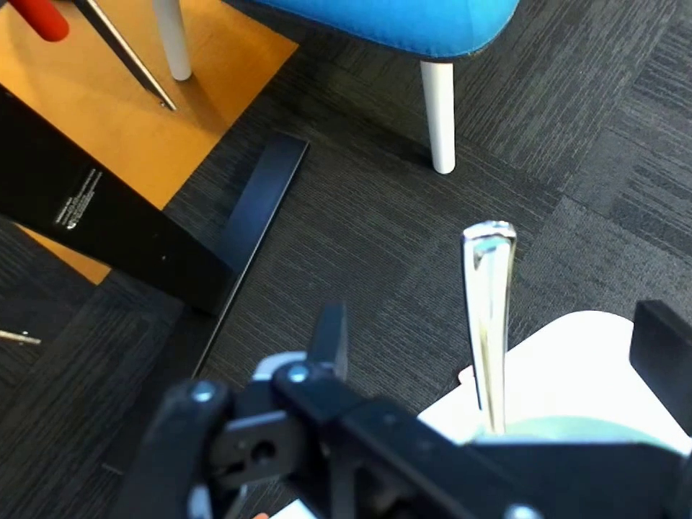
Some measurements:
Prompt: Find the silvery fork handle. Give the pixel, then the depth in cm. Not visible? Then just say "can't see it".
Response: (486, 302), 15.8 centimeters

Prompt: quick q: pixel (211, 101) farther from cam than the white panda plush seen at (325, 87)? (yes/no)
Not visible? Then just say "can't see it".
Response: can't see it

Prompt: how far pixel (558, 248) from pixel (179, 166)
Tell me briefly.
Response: roughly 74.7 centimeters

